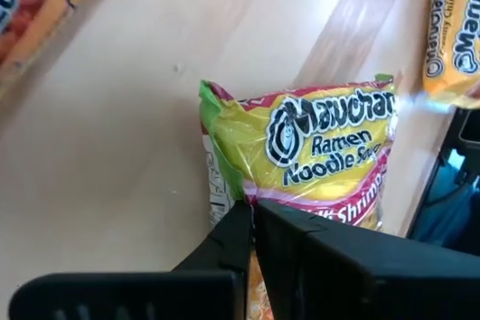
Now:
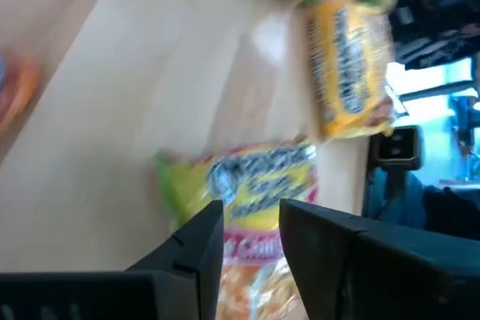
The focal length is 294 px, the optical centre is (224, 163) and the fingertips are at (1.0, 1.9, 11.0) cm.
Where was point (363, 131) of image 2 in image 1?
[461, 101]
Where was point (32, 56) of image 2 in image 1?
out of view
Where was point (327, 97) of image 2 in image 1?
[441, 46]
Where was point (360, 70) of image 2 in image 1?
out of view
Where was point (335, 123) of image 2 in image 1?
[439, 80]
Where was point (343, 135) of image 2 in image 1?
[439, 97]
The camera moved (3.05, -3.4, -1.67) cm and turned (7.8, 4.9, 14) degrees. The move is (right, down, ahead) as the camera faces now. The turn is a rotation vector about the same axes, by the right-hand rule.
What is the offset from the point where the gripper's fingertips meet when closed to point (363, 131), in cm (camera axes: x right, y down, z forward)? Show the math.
In image 1: (461, 101)
Lens distortion: small
With the camera's turn undone = (461, 101) rotated by (-7.8, -4.9, -14) degrees = (401, 96)
Shift in x = 401 - 363 = 38 px
Pixels from centre = 401 - 224 = 177 px
Depth = (focal length * move right - pixels from centre * move ahead) / shift = (294 * 3.05 - 177 * (-1.67)) / 38 = (896.7 - (-295.59)) / 38 = 1192.29 / 38 = 31.4 cm
Right of the camera: about 15.0 cm
Down from the camera: about -3.4 cm
From the fingertips = (right, down, depth) - fingertips = (15.0, -3.4, 31.4) - (1.0, 1.9, 11.0) = (14.0, -5.3, 20.4) cm
If I closed now, would that point be between the fingertips? no
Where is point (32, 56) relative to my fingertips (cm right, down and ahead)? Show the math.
In image 1: out of view, so can't triangulate
Depth: about 11.6 cm
Right of the camera = (x - centre x) * depth / focal length = (32 - 224) * 11.6 / 294 = -7.6 cm
Down from the camera = (y - centre y) * depth / focal length = (56 - 163) * 11.6 / 294 = -4.2 cm
From the fingertips = (right, down, depth) - fingertips = (-7.6, -4.2, 11.6) - (1.0, 1.9, 11.0) = (-8.6, -6.1, 0.6) cm
If I closed now, would that point be between the fingertips? no
